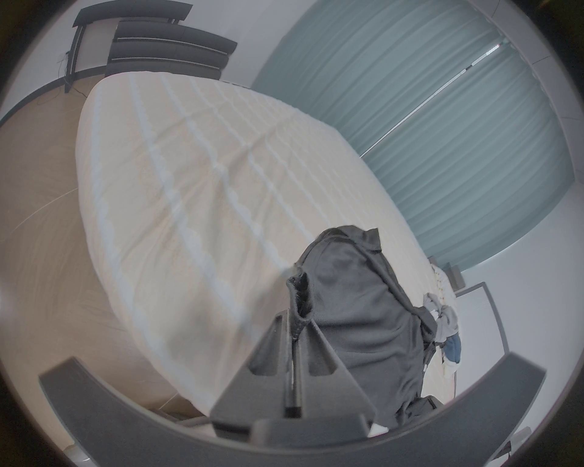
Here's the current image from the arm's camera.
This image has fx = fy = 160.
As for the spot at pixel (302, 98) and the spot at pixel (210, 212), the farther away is the spot at pixel (302, 98).
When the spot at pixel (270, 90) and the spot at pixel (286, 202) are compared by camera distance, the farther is the spot at pixel (270, 90).
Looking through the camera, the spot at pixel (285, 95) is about 1.41 m away.
